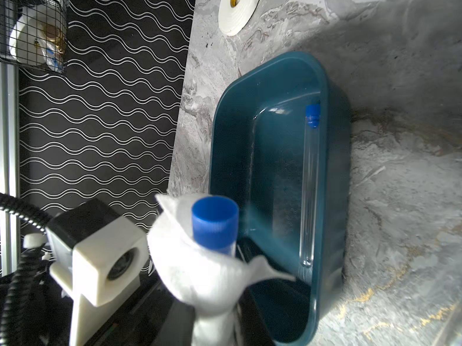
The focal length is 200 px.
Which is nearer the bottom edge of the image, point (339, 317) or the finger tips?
Point (339, 317) is nearer the bottom of the image than the finger tips.

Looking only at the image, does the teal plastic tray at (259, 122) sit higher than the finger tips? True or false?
True.

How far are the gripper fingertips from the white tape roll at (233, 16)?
Looks like 15.5 inches.

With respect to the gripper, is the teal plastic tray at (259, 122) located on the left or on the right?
Right, that's it.

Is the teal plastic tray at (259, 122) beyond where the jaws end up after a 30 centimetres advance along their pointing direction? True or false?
false

